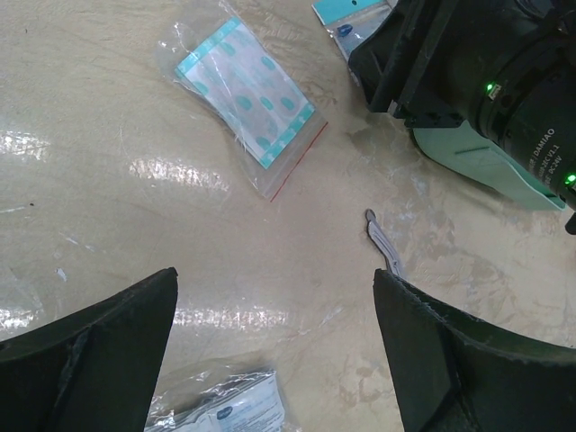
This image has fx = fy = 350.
Operator: Figure out whether the white packet near column 209, row 51 lies left or right of the hand.
Robot: Left
Operator: What's the forward offset of the white packet near column 209, row 51 from the fingertips along the tool axis in mm?
Robot: 152 millimetres
